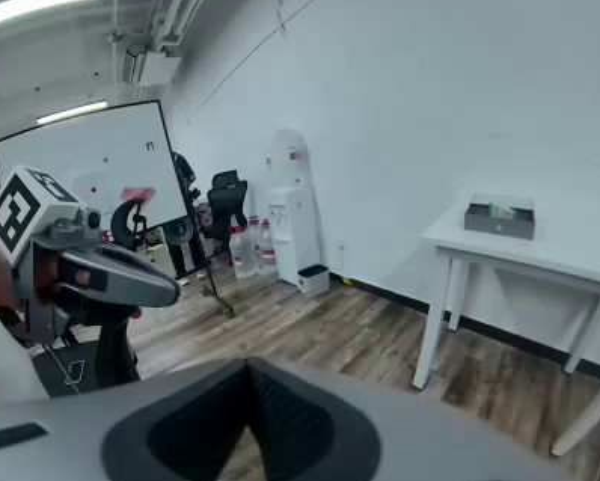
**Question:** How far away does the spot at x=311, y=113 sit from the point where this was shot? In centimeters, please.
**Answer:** 152.1

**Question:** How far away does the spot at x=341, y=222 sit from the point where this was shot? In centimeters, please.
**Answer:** 168.2

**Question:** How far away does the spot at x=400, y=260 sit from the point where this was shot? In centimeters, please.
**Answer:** 144.0

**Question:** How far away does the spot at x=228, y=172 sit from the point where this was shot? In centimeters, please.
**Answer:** 214.5

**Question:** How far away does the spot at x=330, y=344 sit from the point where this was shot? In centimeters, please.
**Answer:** 127.3

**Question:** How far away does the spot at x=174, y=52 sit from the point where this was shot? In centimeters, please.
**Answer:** 205.3

